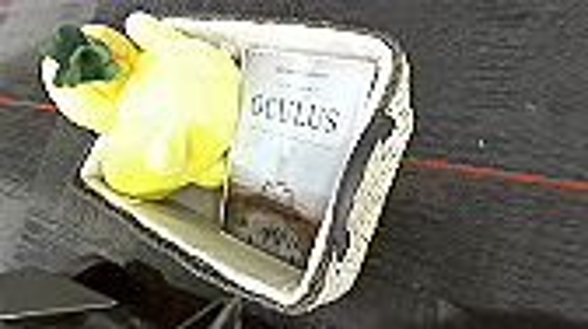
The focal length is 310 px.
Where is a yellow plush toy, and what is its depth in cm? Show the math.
Location: (155, 99)
Opposite edges: (73, 121), (234, 88)
Size in pixels = √((234 - 73)² + (121 - 88)²) = 164 px
Real size ≈ 19.4 cm
Depth = focal length × real size / size in pixels = 310 × 19.4 / 164 = 36.7 cm
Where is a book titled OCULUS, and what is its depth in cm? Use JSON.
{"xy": [306, 89], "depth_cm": 35.1}
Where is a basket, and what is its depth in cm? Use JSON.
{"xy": [173, 225], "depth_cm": 39.1}
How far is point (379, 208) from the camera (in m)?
0.404
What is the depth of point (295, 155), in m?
0.371
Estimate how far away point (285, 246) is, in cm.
39.7
